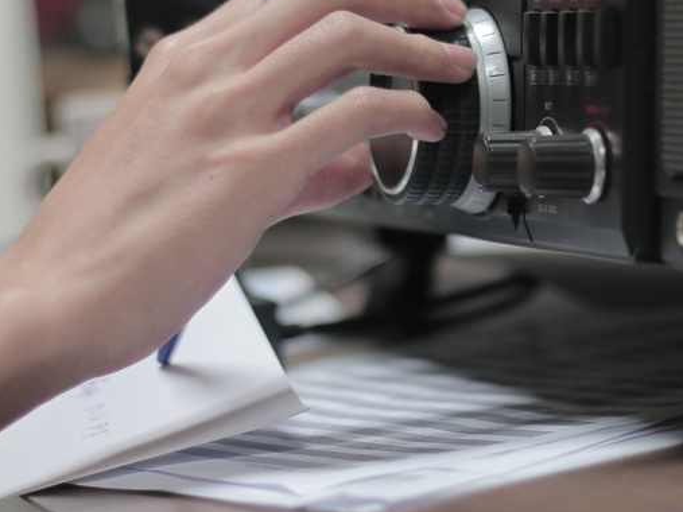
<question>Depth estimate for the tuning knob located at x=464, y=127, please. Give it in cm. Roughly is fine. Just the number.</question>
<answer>59</answer>
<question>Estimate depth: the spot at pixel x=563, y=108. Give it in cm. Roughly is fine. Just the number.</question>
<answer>57</answer>
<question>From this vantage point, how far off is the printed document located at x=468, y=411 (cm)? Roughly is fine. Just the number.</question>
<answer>60</answer>
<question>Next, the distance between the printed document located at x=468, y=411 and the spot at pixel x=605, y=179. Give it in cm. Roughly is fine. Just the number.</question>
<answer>10</answer>
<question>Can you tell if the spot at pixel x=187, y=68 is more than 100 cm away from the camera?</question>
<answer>No.</answer>
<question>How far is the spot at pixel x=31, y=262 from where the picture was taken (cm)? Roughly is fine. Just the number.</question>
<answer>55</answer>
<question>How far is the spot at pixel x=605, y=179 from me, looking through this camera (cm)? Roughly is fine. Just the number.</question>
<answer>55</answer>
